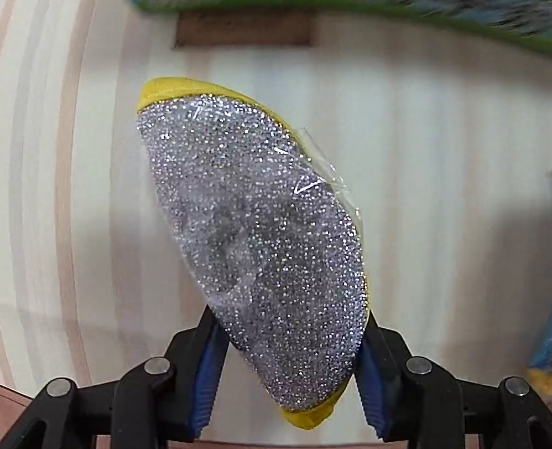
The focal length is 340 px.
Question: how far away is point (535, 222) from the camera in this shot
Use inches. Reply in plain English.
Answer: From the viewpoint of this photo, point (535, 222) is 8.5 inches away.

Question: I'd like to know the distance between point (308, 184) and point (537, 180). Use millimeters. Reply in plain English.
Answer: Between point (308, 184) and point (537, 180), the distance is 237 millimeters.

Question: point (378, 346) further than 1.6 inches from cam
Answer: Yes.

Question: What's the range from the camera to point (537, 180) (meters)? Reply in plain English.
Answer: Point (537, 180) sits 0.211 meters from the camera.

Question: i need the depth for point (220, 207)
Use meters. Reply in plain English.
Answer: Along the camera's viewing axis, point (220, 207) is 0.087 meters out.

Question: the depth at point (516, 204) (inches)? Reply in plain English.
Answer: The range from the camera to point (516, 204) is 8.4 inches.

